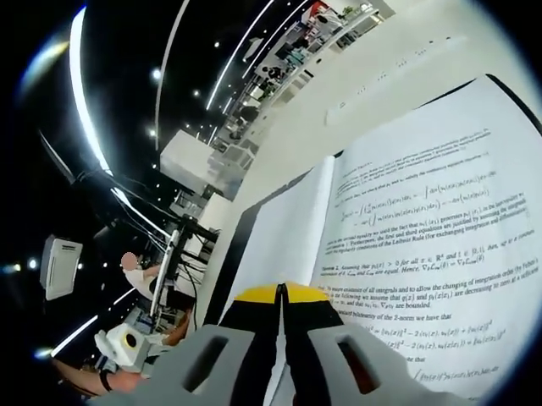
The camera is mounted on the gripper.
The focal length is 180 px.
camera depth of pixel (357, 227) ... 12 cm
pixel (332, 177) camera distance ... 19 cm
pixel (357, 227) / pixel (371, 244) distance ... 2 cm
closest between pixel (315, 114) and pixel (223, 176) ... pixel (315, 114)
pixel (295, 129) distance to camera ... 45 cm
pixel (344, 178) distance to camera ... 17 cm
